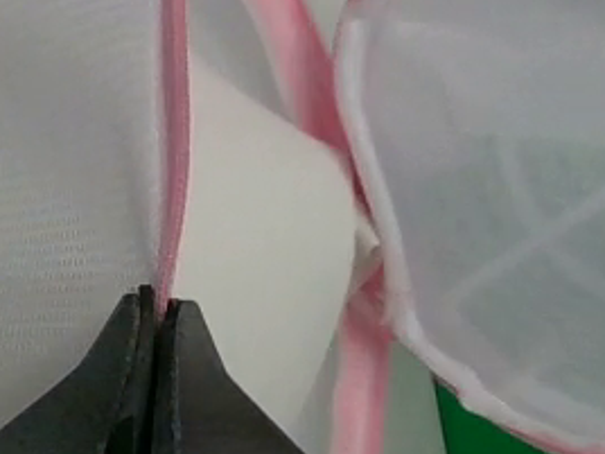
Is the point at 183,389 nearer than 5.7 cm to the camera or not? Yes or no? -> no
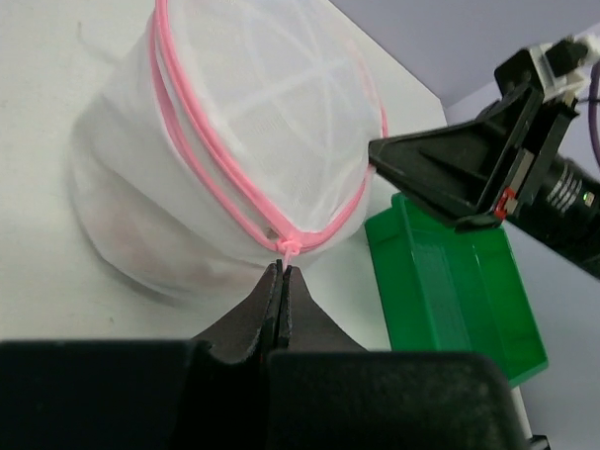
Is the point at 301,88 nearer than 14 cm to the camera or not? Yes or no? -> no
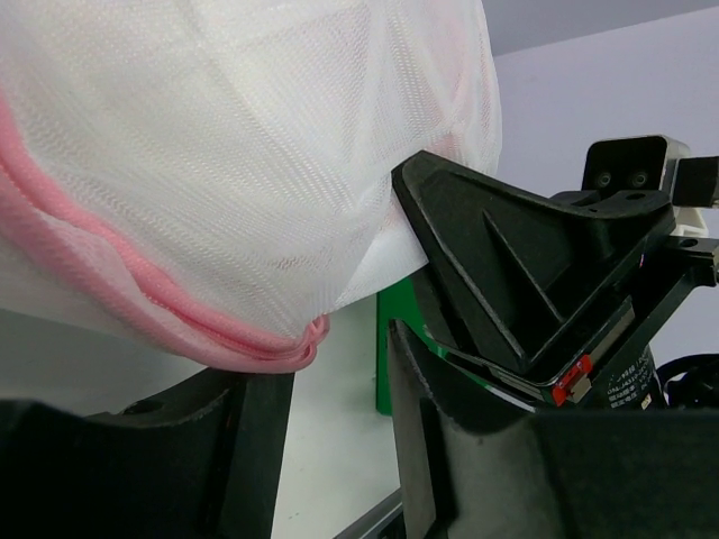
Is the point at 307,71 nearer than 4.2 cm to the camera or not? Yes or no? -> no
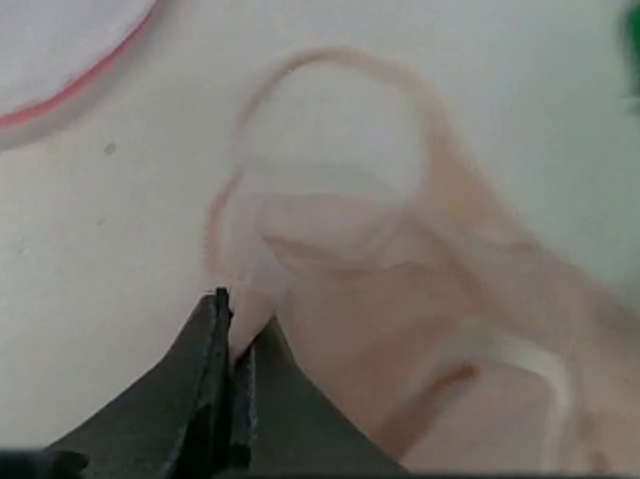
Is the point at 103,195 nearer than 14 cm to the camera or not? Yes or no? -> no
